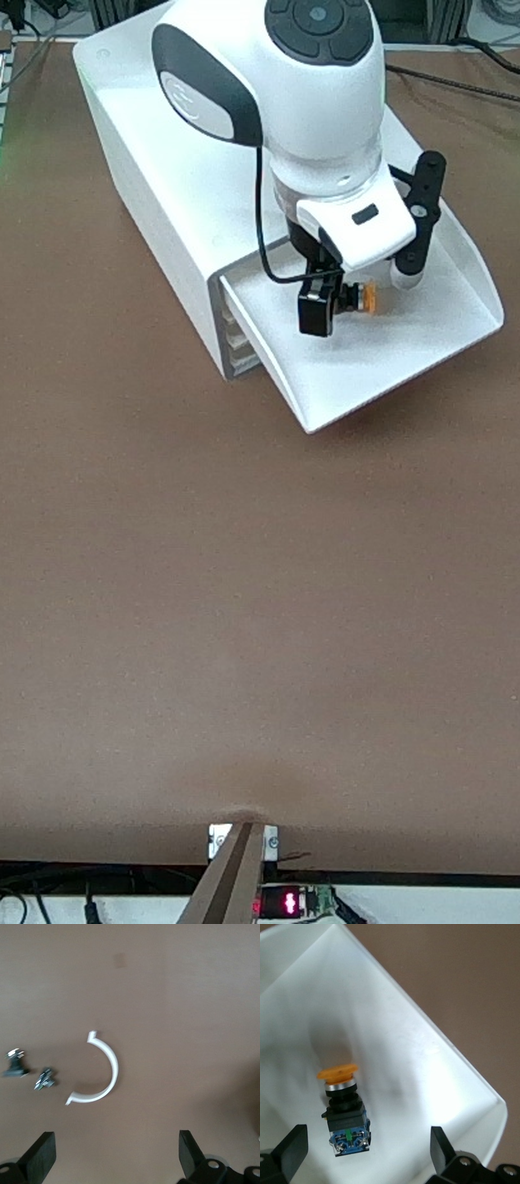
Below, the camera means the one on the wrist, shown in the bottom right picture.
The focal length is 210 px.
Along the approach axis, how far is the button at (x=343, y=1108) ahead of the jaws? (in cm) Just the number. 1.9
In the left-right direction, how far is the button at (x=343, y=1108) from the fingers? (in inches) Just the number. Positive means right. -1.0
